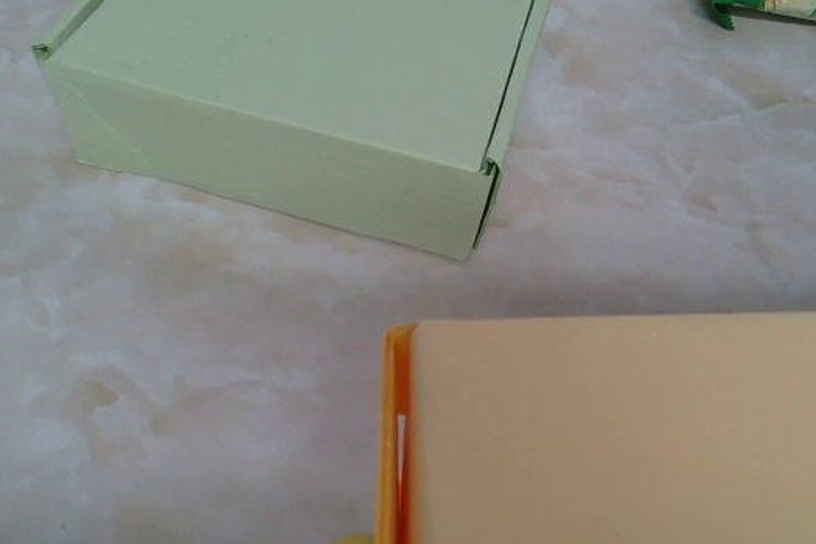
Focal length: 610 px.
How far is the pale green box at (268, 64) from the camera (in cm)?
20.0
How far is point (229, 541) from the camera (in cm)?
16.1
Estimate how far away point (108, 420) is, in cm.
17.4
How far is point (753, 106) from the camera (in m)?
0.274
